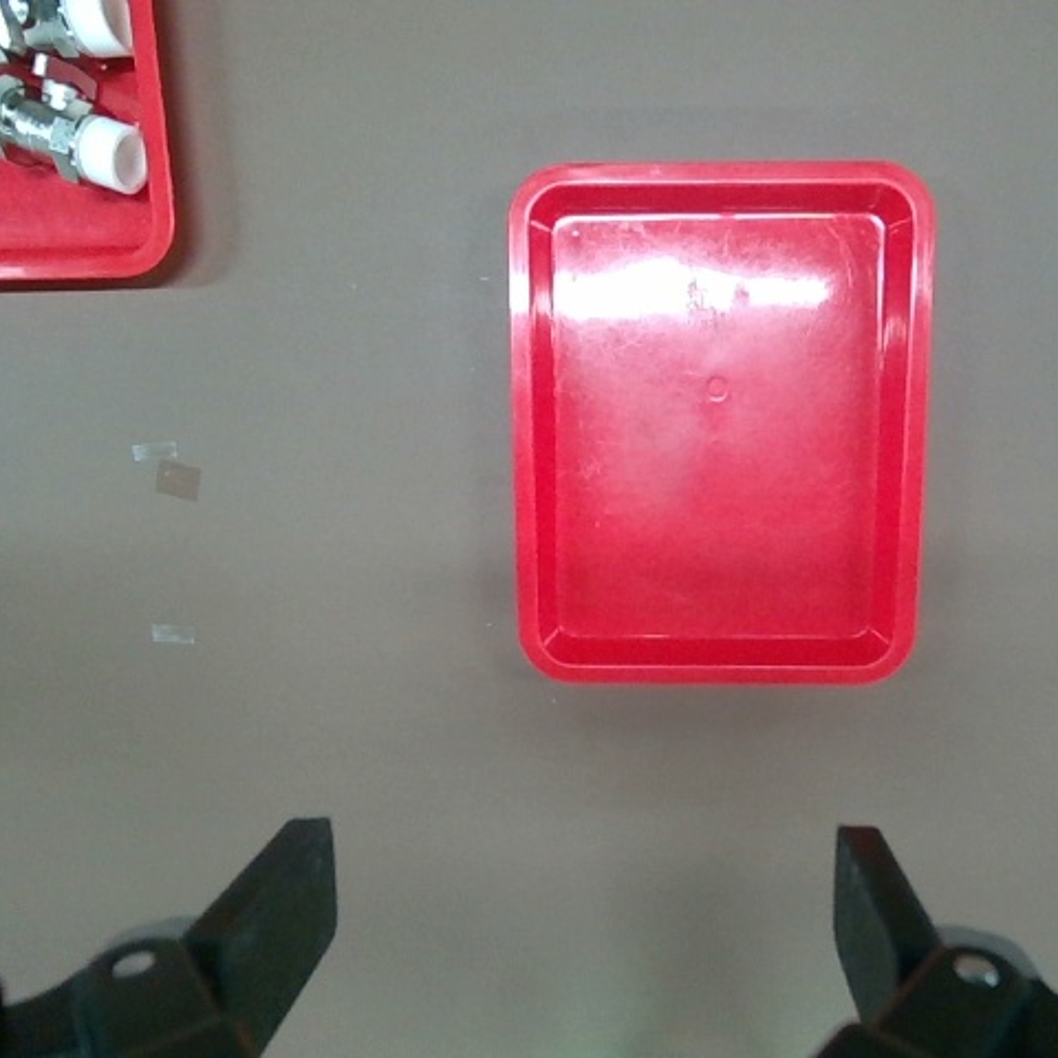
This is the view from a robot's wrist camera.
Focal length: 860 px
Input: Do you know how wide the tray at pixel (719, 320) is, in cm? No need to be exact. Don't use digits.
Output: Twenty-six centimetres.
